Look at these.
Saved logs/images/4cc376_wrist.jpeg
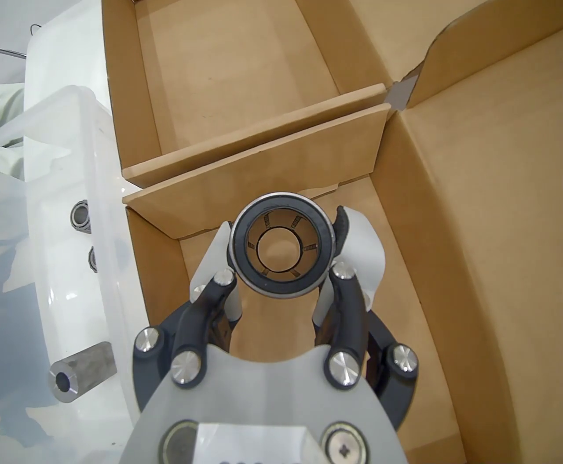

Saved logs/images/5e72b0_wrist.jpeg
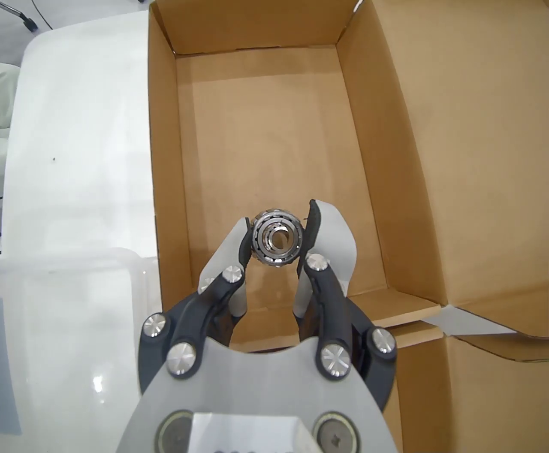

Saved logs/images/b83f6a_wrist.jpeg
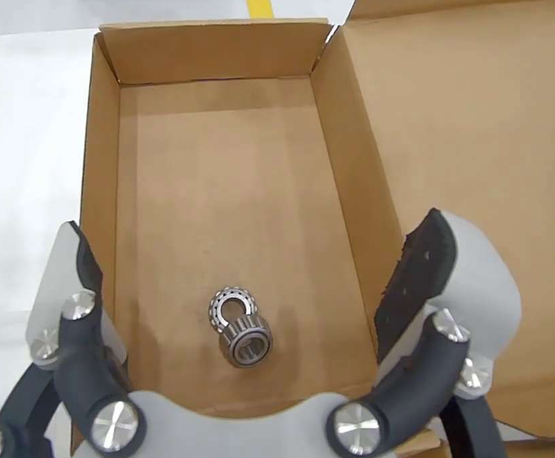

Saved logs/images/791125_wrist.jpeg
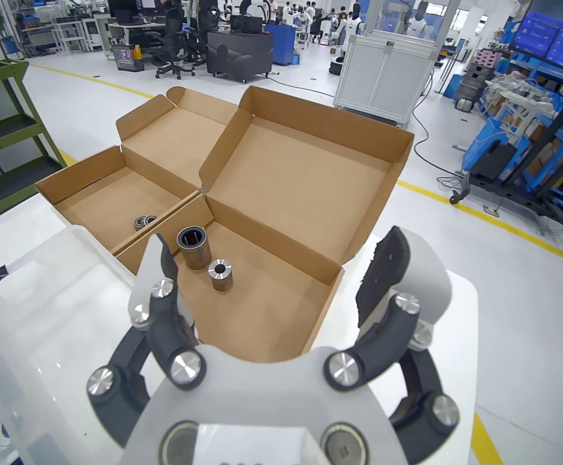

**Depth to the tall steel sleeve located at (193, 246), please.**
35.2cm

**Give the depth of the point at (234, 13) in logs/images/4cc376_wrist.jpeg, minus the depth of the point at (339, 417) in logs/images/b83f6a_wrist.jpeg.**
17.9cm

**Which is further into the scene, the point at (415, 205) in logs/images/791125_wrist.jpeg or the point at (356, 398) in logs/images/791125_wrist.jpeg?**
the point at (415, 205) in logs/images/791125_wrist.jpeg

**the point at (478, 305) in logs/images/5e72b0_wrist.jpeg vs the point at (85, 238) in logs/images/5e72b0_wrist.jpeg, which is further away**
the point at (85, 238) in logs/images/5e72b0_wrist.jpeg

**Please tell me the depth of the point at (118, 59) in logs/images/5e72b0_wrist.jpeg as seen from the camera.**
23.5cm

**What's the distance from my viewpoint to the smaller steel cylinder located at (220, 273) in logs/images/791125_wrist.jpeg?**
36.9cm

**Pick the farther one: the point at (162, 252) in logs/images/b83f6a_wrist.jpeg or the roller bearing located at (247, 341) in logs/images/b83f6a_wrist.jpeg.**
the point at (162, 252) in logs/images/b83f6a_wrist.jpeg

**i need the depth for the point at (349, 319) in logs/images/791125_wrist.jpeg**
35.9cm

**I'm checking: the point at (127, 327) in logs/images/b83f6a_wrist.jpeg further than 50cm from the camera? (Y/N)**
N

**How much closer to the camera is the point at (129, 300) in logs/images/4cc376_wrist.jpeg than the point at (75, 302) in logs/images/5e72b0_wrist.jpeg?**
7.0cm

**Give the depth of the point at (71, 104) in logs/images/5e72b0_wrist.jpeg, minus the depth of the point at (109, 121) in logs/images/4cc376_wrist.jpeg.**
6.6cm

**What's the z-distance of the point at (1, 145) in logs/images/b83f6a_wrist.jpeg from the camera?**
27.2cm

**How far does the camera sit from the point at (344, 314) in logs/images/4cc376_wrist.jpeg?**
7.3cm

